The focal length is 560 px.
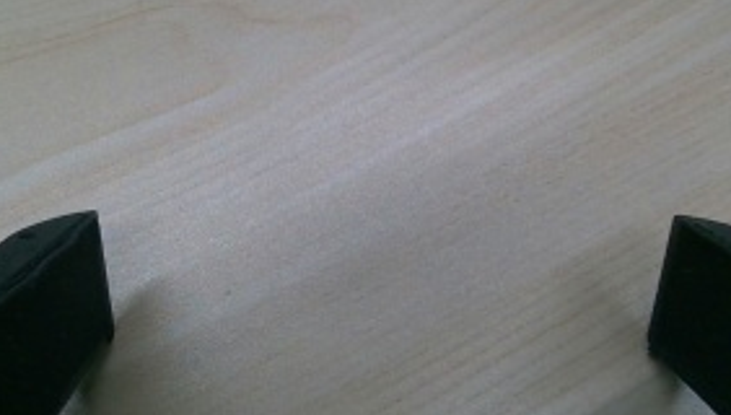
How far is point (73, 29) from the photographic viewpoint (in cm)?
12.4

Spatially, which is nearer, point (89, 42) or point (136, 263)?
point (136, 263)

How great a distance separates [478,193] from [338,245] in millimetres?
30

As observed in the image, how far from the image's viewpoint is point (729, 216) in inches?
4.47

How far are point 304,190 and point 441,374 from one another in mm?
43

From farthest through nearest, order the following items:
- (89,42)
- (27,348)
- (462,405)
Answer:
(89,42)
(462,405)
(27,348)

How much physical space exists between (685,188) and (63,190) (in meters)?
0.124

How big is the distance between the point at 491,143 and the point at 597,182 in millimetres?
22

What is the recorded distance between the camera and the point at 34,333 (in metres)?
0.067

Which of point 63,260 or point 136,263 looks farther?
point 136,263

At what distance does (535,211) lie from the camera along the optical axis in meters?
0.112

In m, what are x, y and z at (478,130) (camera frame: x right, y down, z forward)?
(0.023, -0.016, 0.119)

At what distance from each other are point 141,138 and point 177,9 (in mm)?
36

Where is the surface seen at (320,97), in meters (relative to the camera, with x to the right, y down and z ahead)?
(-0.010, -0.024, 0.120)

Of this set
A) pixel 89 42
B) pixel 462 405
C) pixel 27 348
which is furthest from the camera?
pixel 89 42

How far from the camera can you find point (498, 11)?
0.134 meters

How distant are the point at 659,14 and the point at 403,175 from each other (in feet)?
0.251

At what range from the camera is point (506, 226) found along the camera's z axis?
11.0 centimetres

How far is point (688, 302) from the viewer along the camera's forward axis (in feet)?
0.270

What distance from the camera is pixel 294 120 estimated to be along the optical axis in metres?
0.117

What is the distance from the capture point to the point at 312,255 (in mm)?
105

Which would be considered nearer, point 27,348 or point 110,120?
point 27,348

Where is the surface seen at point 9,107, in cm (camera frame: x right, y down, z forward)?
(-7.6, -2.1, 11.5)
